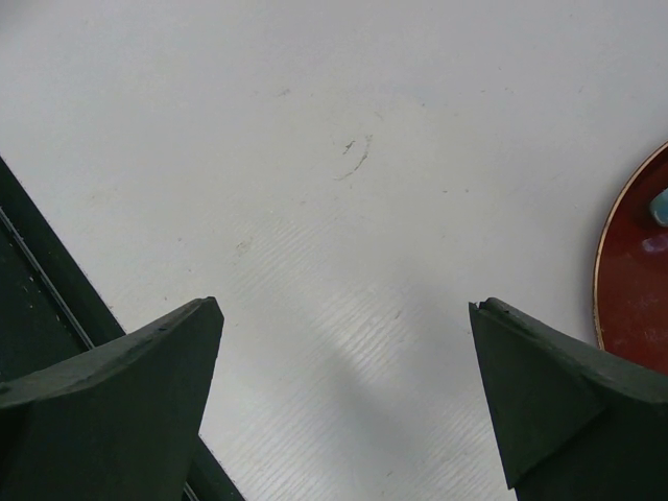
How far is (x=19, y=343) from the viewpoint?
372 mm

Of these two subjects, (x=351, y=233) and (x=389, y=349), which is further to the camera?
(x=351, y=233)

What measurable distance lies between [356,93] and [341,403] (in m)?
0.248

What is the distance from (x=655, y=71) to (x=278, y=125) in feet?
1.001

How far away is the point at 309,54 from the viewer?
0.395 meters

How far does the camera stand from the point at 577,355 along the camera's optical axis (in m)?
0.092

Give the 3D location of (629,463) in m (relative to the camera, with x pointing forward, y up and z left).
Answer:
(0.065, -0.032, -0.044)

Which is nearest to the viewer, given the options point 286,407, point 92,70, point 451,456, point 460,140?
point 451,456

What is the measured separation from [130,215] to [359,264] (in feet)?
0.649

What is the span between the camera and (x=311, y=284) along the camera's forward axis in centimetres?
34.5

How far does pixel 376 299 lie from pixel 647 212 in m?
0.204

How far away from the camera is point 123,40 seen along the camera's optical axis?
0.429 meters

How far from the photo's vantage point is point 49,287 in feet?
1.260

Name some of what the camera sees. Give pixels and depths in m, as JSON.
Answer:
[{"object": "bare table", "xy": [346, 355], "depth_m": 0.328}]

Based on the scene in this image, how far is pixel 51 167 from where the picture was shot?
0.406 metres

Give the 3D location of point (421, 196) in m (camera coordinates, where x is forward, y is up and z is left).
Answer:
(0.349, 0.042, -0.068)

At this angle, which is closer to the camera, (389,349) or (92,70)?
(389,349)

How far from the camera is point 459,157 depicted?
1.154 feet
